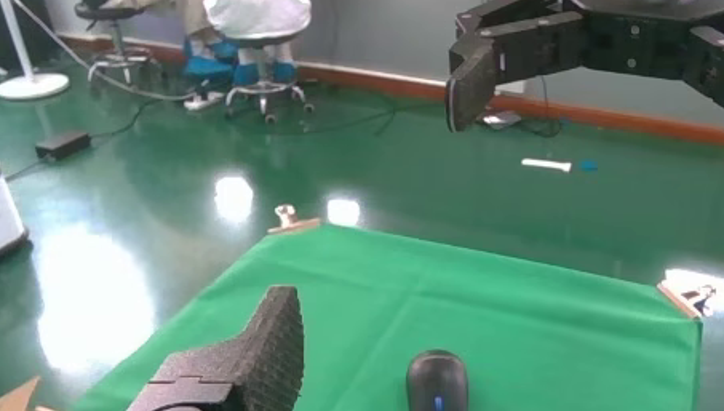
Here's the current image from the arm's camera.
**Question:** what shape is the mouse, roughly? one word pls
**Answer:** oval

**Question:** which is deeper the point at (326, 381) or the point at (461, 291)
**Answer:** Farther: the point at (461, 291)

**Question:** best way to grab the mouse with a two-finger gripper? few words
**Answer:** grip it gently across its sides

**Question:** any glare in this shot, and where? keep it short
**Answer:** yes, bright reflections on the shiny floor

